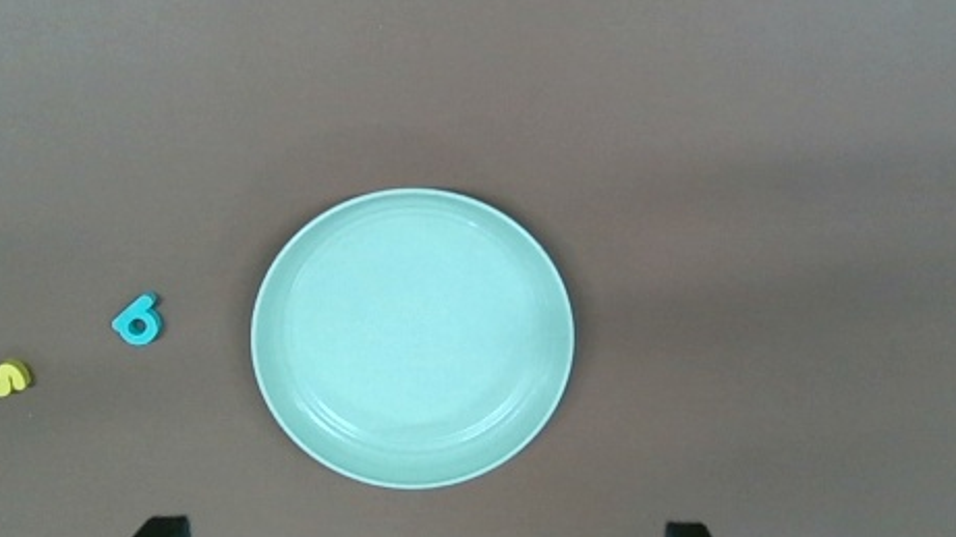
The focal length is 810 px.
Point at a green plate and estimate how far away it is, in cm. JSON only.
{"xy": [413, 338], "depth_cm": 51.5}
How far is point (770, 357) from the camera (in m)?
0.534
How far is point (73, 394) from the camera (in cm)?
51.6
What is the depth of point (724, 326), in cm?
52.7
